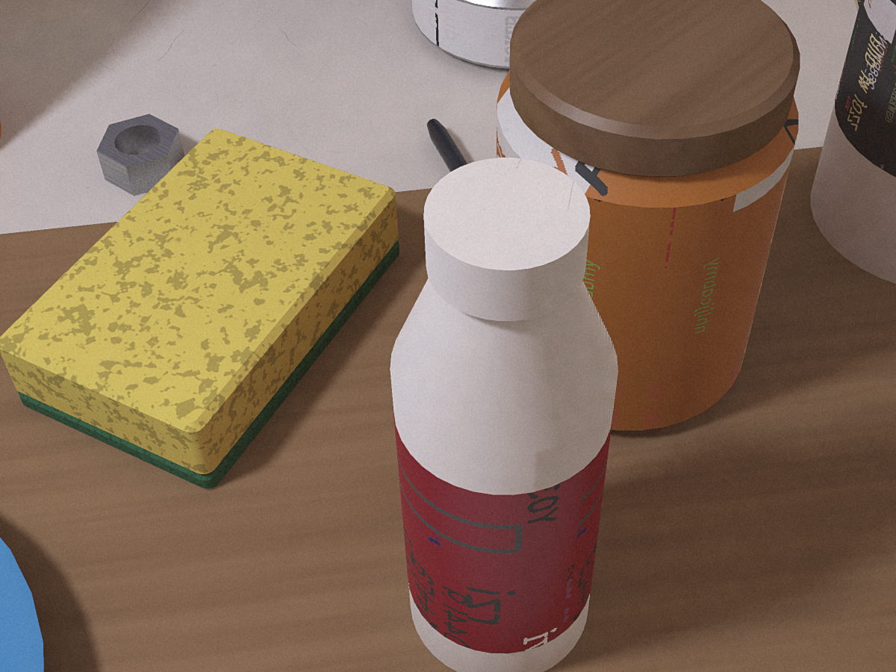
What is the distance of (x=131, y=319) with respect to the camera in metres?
0.356

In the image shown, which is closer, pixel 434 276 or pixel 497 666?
pixel 434 276

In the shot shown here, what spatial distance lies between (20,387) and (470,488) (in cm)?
17.3

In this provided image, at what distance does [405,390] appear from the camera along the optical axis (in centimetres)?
24.6

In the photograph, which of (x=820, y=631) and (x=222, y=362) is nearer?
(x=820, y=631)

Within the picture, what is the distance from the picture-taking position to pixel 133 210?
0.387 m

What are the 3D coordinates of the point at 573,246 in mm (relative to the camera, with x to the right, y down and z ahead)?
(22, -16, 217)

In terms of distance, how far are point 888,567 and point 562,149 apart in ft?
0.471

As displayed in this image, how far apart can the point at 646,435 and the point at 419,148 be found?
0.496 feet

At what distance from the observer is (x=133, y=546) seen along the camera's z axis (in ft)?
1.111

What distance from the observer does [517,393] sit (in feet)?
0.764

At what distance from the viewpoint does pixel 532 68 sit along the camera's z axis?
0.294m

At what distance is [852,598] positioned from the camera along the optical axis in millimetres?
323

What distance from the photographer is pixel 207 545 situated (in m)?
0.338

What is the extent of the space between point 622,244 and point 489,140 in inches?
6.48

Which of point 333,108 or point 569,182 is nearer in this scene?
point 569,182

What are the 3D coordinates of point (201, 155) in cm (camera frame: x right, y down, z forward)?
(-8.1, -5.9, 40.4)
